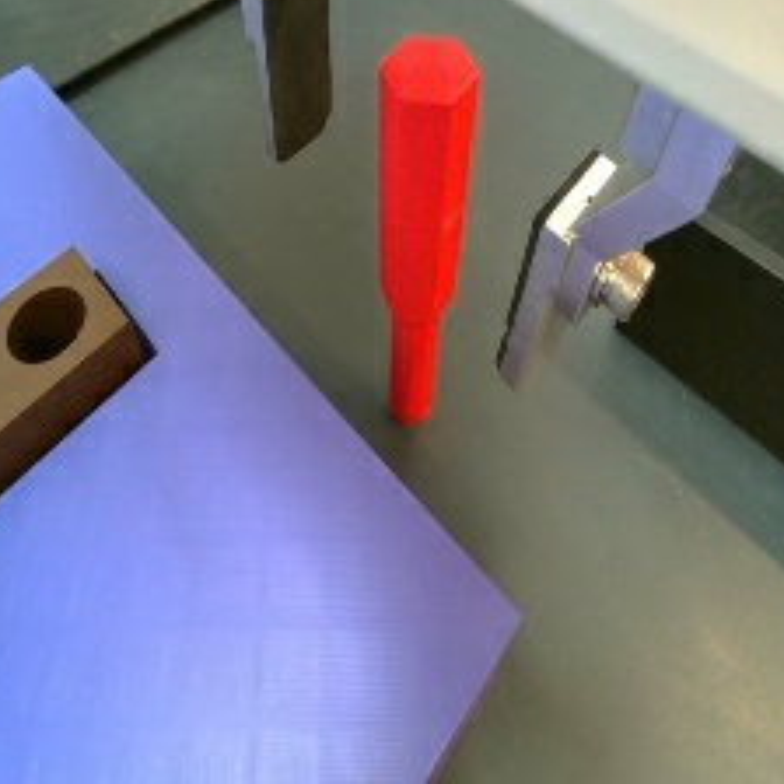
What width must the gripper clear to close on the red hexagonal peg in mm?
I'd put it at 20 mm.
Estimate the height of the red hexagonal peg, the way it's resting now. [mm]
It stands 99 mm high.
